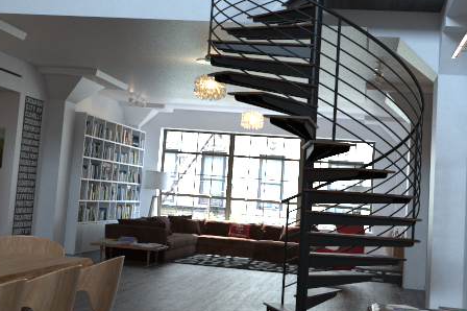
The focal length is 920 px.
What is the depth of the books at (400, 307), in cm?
685.1
